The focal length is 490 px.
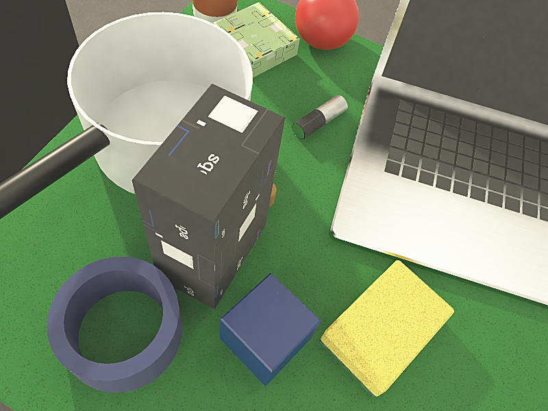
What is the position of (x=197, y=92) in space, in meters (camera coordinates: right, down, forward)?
(-0.089, -0.132, 0.577)

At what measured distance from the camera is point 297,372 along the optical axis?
0.43 m

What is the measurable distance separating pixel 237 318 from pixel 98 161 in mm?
226

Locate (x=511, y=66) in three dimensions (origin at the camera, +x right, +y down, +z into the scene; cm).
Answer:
(26.4, -15.4, 54.9)

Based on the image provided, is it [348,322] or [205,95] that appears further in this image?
[348,322]

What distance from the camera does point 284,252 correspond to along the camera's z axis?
1.602 ft

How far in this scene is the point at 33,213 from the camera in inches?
18.98

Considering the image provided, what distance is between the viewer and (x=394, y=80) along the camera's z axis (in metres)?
0.60

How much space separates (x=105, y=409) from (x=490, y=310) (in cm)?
36.1

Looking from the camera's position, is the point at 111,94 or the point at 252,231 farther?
the point at 111,94

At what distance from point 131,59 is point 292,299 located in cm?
32.0

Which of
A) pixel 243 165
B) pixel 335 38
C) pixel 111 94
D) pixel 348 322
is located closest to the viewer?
pixel 243 165

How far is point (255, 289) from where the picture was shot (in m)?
0.41

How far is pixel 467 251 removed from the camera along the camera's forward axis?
49.6 centimetres

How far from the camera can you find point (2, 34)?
83.0 centimetres

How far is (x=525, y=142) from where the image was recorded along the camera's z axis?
0.58 m

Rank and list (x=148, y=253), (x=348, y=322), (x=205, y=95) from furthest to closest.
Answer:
(x=148, y=253)
(x=348, y=322)
(x=205, y=95)

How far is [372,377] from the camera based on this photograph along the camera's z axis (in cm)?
40.7

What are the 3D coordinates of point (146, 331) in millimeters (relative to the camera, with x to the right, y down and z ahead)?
(-112, 111, 435)

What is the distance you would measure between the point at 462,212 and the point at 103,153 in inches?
14.43

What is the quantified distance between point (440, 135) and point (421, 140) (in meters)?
0.03

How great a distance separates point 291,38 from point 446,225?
290mm
